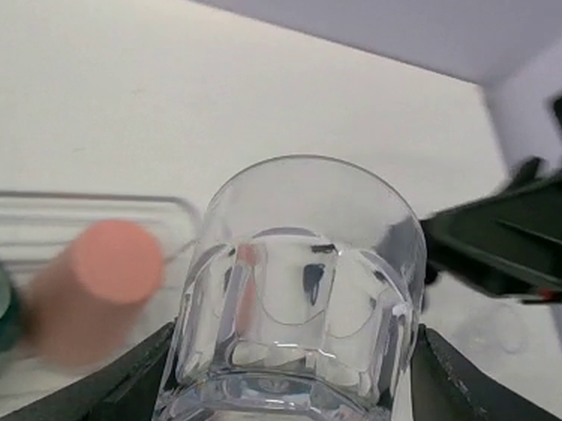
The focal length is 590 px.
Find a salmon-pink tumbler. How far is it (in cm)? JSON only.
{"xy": [90, 294], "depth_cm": 36.6}
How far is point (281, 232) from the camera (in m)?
0.12
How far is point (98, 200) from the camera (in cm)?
54.8
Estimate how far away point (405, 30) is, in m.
0.83
